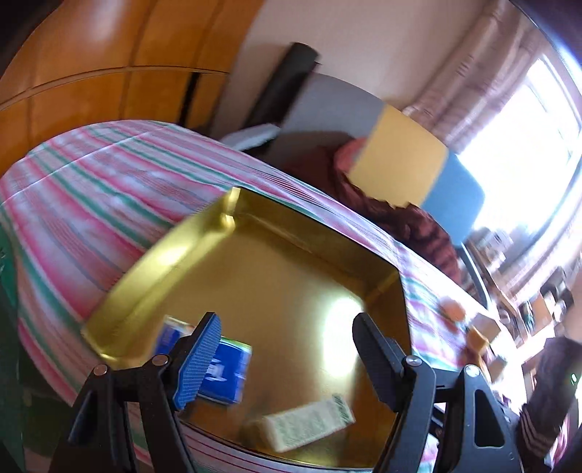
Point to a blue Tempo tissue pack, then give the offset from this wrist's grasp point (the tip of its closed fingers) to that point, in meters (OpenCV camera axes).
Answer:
[226,371], offset (-0.045, 0.054, 0.017)

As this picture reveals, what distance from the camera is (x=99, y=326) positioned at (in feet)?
0.38

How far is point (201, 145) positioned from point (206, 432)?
1.779 ft

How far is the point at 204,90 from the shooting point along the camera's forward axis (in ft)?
2.84

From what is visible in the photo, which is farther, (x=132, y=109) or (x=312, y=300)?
(x=132, y=109)

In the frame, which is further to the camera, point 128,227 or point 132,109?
point 132,109

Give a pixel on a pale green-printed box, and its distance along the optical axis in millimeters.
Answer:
[309, 424], 131 millimeters

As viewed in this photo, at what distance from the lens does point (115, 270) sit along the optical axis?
0.621 feet

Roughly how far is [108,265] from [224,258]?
141mm

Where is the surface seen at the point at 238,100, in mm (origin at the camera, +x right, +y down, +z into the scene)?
(-279, -901, 1072)

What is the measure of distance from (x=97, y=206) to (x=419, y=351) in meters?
0.52

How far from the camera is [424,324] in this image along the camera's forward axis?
0.32m

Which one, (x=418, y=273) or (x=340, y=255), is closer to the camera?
(x=340, y=255)

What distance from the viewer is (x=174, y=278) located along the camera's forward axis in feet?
0.71

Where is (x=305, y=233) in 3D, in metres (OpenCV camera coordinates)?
(0.028, -0.030, 0.322)

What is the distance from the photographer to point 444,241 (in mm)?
628

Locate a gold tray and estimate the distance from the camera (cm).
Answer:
(287, 269), 29.2 cm

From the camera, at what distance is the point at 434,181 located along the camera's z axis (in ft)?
2.80

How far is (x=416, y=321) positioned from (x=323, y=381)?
0.22 m

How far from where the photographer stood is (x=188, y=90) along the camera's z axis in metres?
0.78
